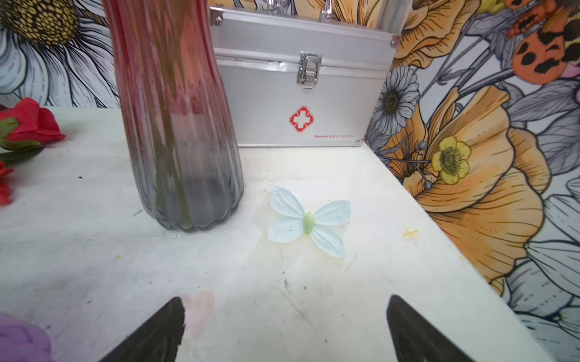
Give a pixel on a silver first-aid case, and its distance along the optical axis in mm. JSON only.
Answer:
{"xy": [301, 94], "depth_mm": 299}

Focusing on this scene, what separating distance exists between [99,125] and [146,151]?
283 millimetres

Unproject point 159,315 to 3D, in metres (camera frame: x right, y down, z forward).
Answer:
(-0.048, 0.046, 0.078)

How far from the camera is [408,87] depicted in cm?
37.5

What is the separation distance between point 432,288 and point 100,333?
0.279 meters

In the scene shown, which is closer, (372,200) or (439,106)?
(372,200)

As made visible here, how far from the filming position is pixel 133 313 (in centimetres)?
15.3

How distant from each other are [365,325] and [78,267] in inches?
9.70

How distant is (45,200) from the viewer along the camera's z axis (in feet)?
0.716

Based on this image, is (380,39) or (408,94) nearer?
(380,39)

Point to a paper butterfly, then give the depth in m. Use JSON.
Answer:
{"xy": [309, 224], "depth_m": 0.234}

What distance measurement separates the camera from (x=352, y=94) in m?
0.318

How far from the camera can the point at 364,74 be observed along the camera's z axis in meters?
0.303

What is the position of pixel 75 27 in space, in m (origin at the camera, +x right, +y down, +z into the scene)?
(-0.331, -0.241, 0.322)

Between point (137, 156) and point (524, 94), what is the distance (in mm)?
385

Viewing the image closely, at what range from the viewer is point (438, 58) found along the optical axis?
0.317 meters

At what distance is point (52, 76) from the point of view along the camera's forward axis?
0.353m

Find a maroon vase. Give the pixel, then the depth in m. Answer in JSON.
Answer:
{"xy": [178, 125], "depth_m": 0.153}

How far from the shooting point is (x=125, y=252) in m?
0.187
